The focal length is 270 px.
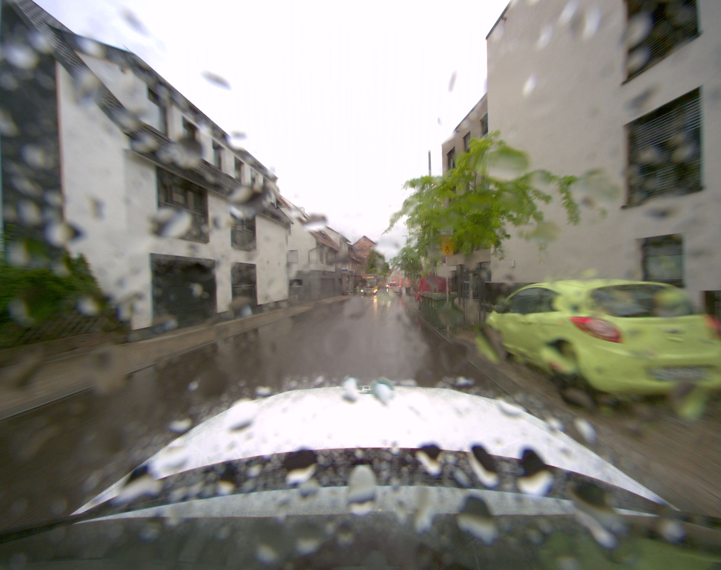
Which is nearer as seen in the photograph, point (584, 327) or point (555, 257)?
point (584, 327)

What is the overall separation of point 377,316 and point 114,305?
30.7ft

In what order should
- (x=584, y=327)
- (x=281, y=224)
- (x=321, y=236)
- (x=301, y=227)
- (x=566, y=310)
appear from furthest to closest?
1. (x=321, y=236)
2. (x=301, y=227)
3. (x=281, y=224)
4. (x=566, y=310)
5. (x=584, y=327)

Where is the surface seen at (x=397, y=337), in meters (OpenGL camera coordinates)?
(0.91, -1.52, -7.69)

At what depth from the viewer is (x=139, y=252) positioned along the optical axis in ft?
25.9

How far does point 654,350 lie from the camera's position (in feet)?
9.37

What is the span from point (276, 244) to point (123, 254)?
9.93m

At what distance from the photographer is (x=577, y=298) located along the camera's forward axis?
11.2ft

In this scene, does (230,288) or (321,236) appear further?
(321,236)

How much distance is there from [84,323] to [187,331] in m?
2.97

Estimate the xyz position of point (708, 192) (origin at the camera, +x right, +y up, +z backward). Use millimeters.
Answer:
(7799, 2048, -6134)

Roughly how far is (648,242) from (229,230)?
1579 centimetres

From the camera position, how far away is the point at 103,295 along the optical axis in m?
7.16

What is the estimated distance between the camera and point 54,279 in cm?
601

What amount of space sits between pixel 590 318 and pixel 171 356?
25.7 feet

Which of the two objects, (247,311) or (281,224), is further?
(281,224)

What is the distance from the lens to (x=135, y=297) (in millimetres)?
7767

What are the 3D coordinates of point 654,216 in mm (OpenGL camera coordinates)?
(7659, 1737, -7148)

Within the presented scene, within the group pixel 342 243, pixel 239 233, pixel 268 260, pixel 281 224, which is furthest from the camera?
pixel 342 243

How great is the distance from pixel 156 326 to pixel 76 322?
2122mm

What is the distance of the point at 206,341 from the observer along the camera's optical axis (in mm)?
7751

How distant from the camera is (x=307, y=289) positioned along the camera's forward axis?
2682cm

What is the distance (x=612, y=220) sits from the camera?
8.17 meters
